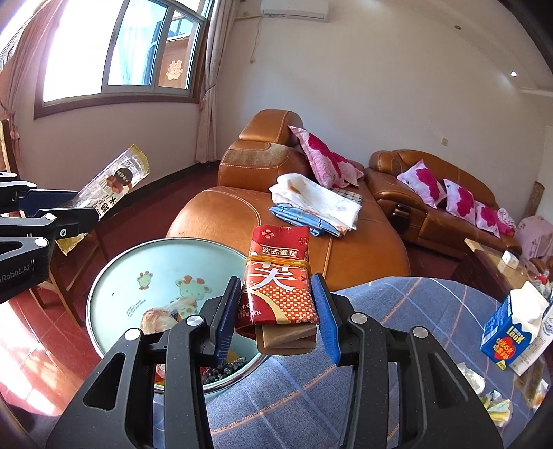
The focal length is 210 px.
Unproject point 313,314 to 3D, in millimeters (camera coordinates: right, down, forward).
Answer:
(20, 43, 98)

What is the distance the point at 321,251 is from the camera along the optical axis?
72.8 cm

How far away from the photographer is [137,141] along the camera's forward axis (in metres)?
1.385

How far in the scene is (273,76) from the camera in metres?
2.016

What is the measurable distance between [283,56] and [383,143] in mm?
1548

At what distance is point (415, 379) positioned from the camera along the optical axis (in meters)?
0.042

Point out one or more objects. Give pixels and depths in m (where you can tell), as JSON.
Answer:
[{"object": "blue milk carton", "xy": [512, 328]}, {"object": "folded red cake wrapper", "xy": [278, 280], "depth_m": 0.119}, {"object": "blue plaid cloth", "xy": [402, 308], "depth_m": 0.207}, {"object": "basin", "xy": [162, 263], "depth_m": 0.281}]

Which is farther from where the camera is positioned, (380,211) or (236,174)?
(380,211)

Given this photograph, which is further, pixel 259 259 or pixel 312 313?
pixel 259 259

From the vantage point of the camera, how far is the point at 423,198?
1549mm

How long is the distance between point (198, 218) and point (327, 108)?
203.2 centimetres

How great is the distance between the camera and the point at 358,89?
74.58 inches

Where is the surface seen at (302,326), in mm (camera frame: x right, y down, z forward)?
(14, 49, 96)

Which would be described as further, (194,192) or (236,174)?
(194,192)

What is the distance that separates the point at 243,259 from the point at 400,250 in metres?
0.750

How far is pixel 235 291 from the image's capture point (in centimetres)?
10.1

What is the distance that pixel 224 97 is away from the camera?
2.210m

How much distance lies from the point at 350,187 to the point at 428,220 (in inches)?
28.97
